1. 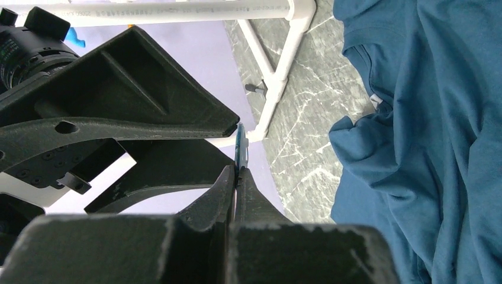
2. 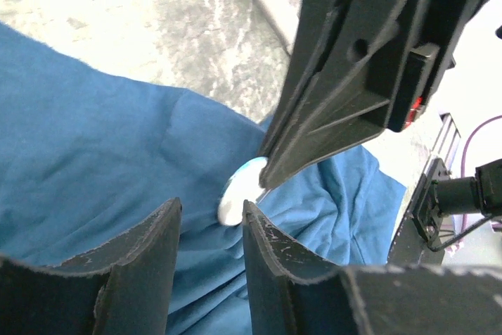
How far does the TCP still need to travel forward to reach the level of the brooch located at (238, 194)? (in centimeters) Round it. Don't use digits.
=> one centimetre
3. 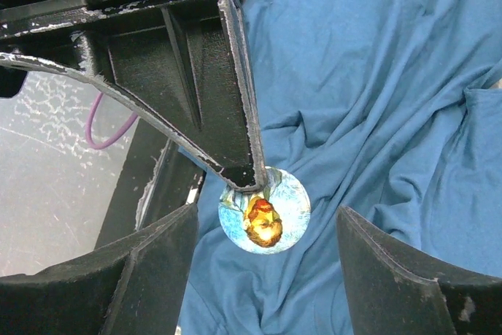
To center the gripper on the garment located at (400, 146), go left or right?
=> right
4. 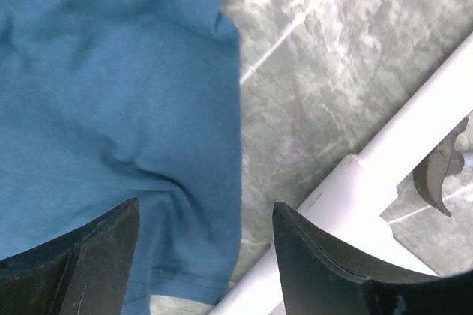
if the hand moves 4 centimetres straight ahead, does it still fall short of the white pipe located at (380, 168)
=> no
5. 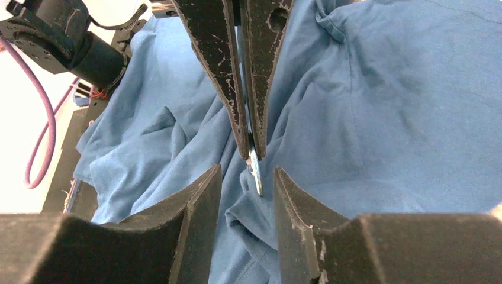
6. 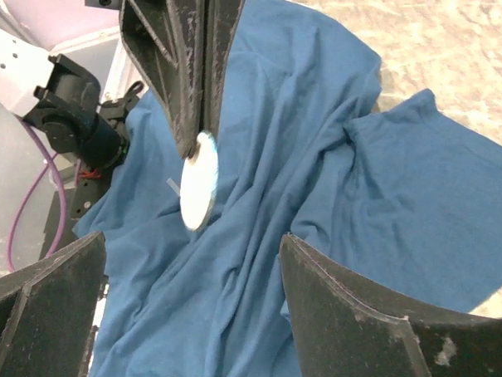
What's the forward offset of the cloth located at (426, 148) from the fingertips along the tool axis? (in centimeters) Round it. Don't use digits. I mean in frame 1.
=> nine centimetres
